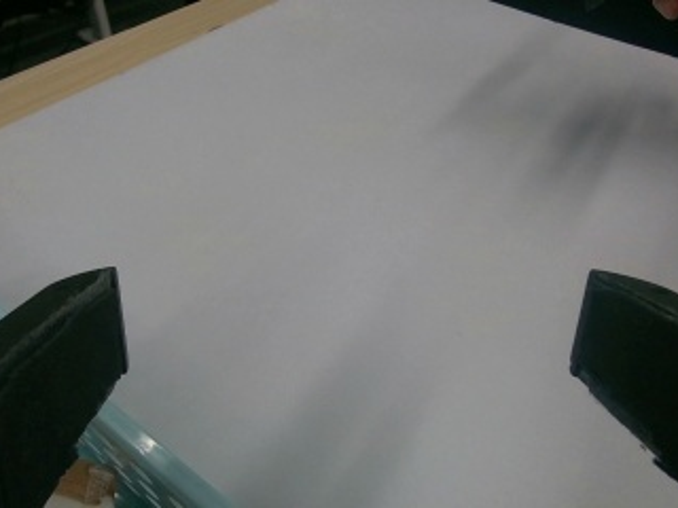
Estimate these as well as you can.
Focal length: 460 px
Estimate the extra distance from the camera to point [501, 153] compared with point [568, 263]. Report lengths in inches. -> 2.5 inches
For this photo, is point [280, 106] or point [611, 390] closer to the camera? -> Point [611, 390]
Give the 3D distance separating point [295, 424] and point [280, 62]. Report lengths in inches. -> 12.7 inches
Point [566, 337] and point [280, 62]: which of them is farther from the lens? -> Point [280, 62]
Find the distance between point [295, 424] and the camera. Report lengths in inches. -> 8.1 inches
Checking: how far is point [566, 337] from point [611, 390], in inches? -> 7.6 inches
